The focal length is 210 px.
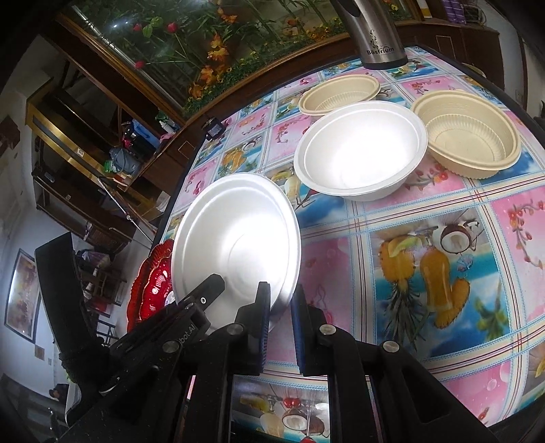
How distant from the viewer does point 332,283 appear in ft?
0.625

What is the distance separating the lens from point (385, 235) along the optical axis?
0.601 ft

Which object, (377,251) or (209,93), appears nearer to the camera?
(377,251)

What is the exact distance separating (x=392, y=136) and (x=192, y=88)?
146.7cm

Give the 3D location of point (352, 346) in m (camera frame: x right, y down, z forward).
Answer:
(0.028, 0.041, 0.067)

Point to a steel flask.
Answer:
[378, 37]

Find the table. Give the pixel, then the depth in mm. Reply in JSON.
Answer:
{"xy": [442, 289], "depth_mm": 128}

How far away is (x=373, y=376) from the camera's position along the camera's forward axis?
6.1 centimetres

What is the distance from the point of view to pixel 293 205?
268 mm

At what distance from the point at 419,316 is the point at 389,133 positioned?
193 millimetres

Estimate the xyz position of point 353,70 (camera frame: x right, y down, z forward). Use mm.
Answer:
(191, -419, 386)

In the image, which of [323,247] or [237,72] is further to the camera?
[237,72]

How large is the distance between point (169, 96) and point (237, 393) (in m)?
1.701

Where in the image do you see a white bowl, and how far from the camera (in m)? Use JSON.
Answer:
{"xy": [361, 150], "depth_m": 0.238}

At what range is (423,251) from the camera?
154 millimetres

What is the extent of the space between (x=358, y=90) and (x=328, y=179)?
227mm

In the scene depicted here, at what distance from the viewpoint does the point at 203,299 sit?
0.151 metres

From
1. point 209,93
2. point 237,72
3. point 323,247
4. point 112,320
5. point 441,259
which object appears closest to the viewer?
point 441,259

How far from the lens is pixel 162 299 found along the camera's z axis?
1.059ft

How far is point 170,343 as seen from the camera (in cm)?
6.6
